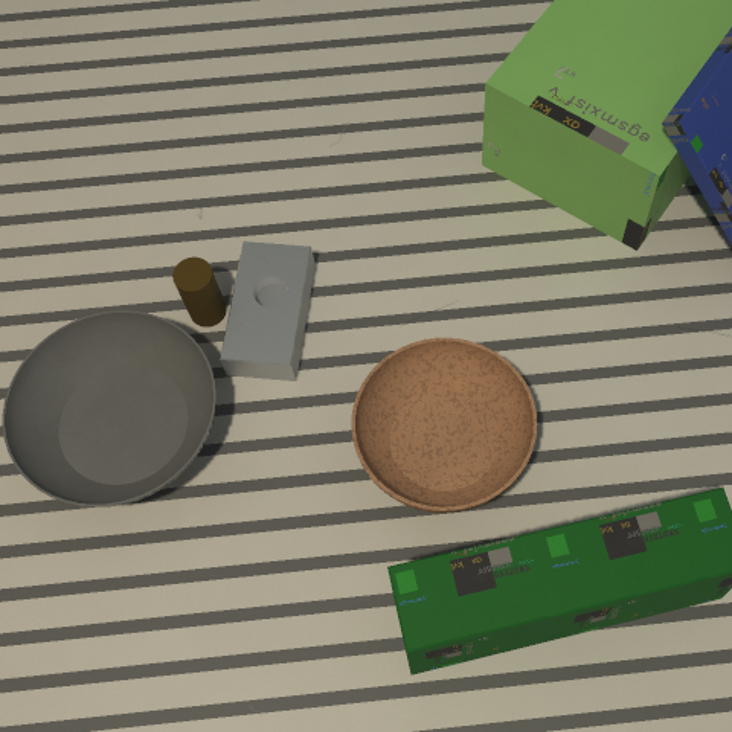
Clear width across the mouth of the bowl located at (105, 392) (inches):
3.6 in
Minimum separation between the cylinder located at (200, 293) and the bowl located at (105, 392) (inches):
0.6 in
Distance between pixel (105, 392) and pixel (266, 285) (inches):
3.5 in
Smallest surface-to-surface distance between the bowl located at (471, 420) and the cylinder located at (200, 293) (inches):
3.3 in
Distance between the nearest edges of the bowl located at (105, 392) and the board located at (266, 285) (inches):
0.3 in
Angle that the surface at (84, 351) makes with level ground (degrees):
49°
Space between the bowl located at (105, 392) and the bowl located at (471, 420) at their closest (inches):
2.4 in
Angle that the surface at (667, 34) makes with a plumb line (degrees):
90°
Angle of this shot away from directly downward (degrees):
25°
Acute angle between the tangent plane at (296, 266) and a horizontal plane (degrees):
0°
